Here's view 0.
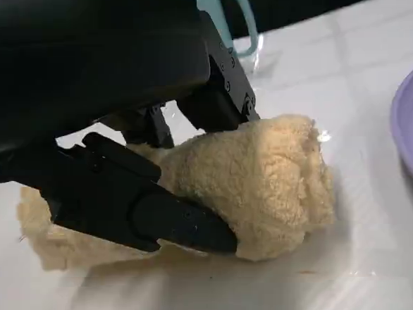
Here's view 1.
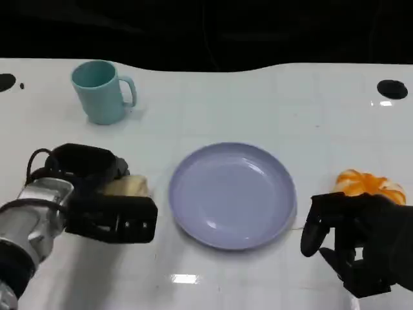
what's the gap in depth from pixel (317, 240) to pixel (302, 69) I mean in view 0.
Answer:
about 14.5 centimetres
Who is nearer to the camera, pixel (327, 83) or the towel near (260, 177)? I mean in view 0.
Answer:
the towel near (260, 177)
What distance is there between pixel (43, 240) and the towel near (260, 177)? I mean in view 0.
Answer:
about 13.1 centimetres
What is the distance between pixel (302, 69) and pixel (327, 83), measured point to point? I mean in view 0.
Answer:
about 4.8 centimetres
